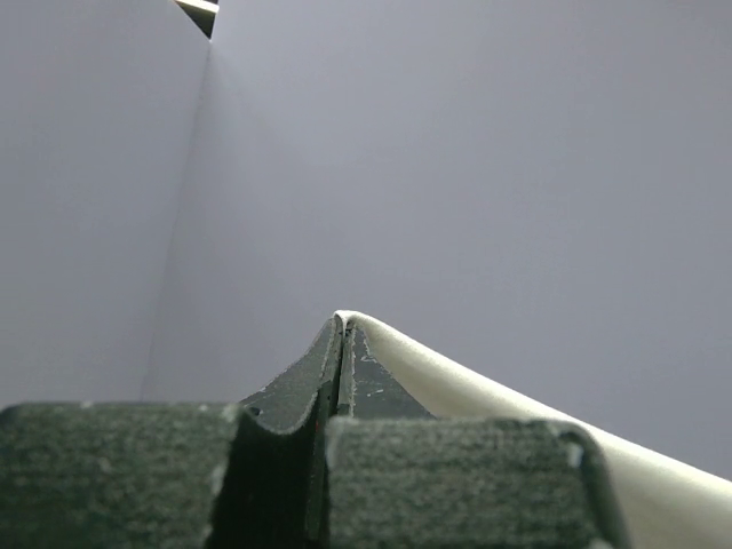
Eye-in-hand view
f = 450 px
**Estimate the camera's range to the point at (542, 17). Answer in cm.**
about 70.9cm

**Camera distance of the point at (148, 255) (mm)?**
about 756mm

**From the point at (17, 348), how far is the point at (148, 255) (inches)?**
about 9.1in

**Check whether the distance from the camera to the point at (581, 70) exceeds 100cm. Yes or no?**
no

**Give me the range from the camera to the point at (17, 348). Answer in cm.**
about 59.2cm

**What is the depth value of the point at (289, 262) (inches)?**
about 31.0in

